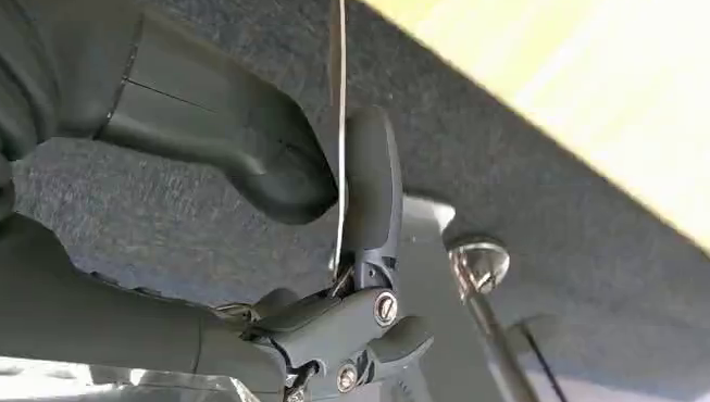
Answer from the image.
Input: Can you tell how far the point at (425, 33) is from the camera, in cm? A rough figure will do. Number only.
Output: 22
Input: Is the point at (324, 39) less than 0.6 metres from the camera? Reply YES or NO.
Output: NO
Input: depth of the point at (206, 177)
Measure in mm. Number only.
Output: 1148
